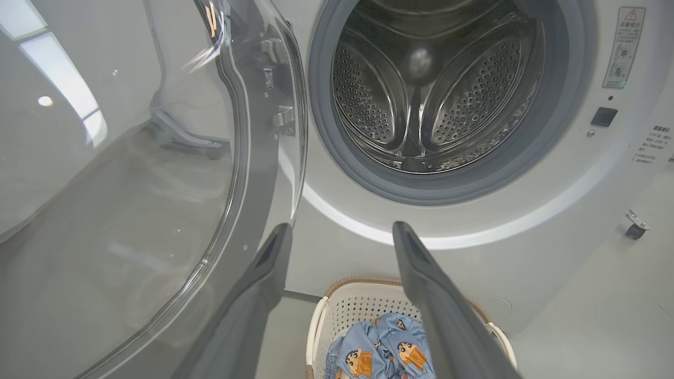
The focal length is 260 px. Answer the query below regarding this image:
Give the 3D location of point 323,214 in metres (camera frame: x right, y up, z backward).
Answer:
(-0.022, -0.021, -0.426)

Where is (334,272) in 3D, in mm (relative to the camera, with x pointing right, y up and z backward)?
(-5, -138, -500)

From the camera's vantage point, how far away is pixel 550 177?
339mm

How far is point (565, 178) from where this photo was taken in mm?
336

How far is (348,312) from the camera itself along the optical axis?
0.493m

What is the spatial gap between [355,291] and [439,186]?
239mm

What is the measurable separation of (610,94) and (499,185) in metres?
0.149

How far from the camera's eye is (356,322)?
0.508 meters

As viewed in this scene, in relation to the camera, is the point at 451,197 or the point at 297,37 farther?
the point at 451,197

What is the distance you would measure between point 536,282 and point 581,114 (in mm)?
276

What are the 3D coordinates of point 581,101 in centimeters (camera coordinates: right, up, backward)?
(27.3, 11.2, -27.7)

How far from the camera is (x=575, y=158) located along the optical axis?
12.49 inches

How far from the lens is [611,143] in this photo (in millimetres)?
294

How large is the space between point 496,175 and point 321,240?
11.27 inches

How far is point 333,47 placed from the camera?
0.938 feet

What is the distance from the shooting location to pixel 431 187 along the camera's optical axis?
0.389 metres

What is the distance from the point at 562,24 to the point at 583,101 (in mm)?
96

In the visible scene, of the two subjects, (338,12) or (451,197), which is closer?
(338,12)

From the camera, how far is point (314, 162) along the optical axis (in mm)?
385

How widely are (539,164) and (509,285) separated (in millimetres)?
219
